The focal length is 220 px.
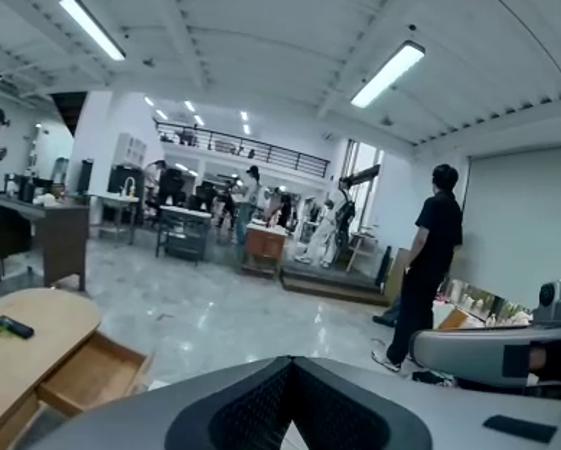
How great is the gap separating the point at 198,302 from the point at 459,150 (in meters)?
3.830

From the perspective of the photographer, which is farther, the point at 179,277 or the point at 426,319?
the point at 179,277

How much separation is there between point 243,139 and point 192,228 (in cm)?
239.7

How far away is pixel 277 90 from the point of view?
10.061ft

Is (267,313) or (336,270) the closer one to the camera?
(267,313)

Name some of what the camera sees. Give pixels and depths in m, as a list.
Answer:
- person (427, 260): 1.331 m

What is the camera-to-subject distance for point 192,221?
329.3 cm

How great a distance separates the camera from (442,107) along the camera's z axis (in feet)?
7.277

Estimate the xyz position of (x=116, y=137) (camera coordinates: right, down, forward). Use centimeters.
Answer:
(-291.3, -161.7, 331.1)

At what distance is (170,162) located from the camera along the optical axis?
4788mm

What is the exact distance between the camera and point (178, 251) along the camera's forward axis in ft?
10.690

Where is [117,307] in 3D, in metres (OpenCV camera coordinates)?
(-1.334, 0.641, 1.467)

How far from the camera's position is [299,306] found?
2433 mm

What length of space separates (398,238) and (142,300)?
375.7cm

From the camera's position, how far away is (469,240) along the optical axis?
2.349 m

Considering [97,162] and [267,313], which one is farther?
[97,162]

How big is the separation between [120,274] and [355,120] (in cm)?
390.2

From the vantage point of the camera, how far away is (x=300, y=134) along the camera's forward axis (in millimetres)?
4761
